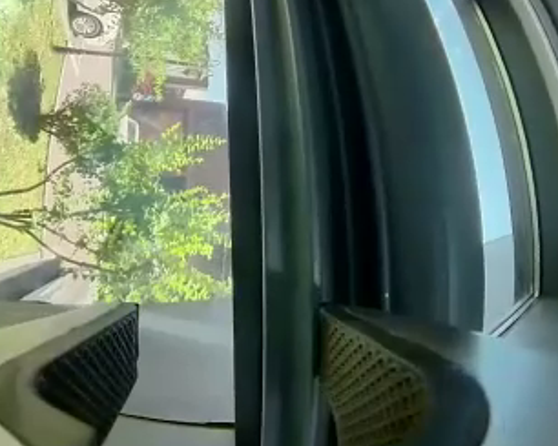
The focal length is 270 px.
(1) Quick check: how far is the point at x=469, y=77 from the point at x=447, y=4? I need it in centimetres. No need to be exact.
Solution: 19 cm
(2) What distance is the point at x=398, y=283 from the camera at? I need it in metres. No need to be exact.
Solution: 0.12 m
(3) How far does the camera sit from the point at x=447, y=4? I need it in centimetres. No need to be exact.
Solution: 52 cm
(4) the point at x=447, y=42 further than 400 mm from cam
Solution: yes
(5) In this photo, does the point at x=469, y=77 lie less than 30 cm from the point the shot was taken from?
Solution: no
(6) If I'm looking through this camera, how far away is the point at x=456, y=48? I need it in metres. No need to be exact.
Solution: 0.54 m
